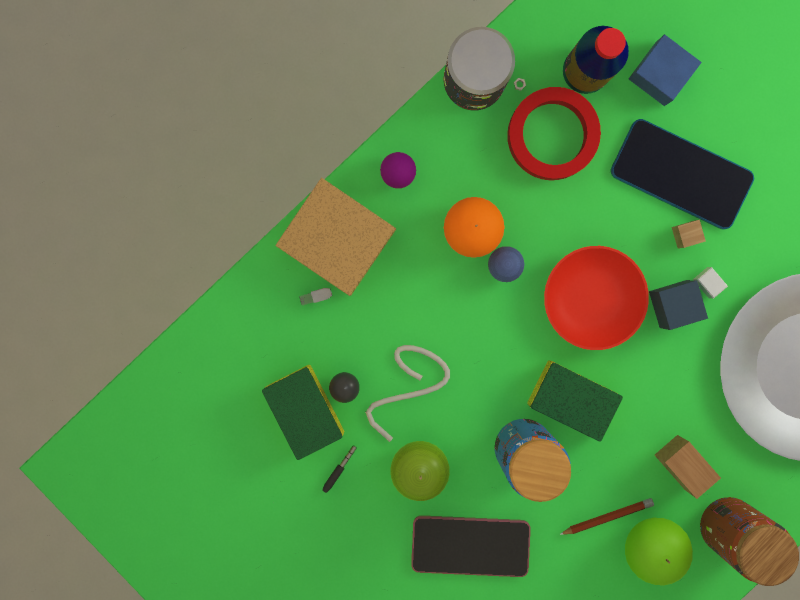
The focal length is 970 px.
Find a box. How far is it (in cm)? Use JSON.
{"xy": [335, 237], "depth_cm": 113.4}
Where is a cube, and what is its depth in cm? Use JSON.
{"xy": [678, 304], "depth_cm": 113.0}
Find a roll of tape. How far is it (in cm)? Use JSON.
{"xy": [570, 103], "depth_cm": 114.7}
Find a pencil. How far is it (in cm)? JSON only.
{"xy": [609, 516], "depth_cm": 117.3}
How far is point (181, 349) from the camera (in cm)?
117.9
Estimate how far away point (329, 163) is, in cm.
210.5
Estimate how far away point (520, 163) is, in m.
1.154
